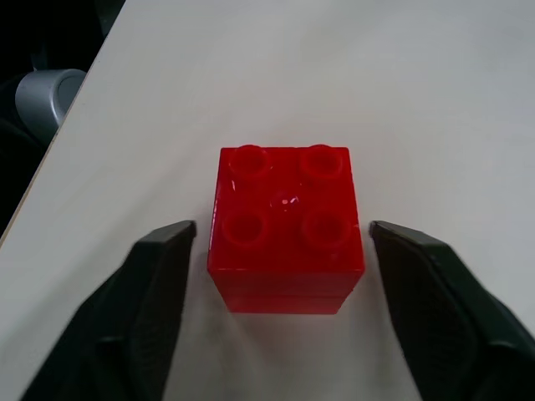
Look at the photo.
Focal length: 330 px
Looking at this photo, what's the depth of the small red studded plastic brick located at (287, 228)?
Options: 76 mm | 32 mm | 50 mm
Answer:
76 mm
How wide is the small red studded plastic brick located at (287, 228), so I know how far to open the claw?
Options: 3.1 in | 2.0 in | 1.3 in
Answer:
1.3 in
